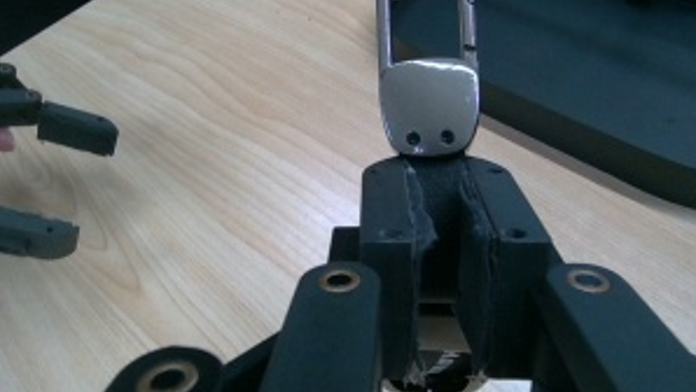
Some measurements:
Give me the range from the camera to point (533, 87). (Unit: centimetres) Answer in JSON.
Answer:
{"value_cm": 30.1}
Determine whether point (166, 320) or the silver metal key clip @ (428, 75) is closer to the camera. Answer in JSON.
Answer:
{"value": "silver metal key clip @ (428, 75)"}
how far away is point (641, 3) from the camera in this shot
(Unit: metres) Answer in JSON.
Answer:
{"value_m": 0.320}
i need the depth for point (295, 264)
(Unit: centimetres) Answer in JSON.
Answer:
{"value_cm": 27.0}
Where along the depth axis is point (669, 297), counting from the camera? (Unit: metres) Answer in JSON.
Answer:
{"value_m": 0.217}
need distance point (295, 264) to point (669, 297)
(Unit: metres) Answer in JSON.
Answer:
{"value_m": 0.179}
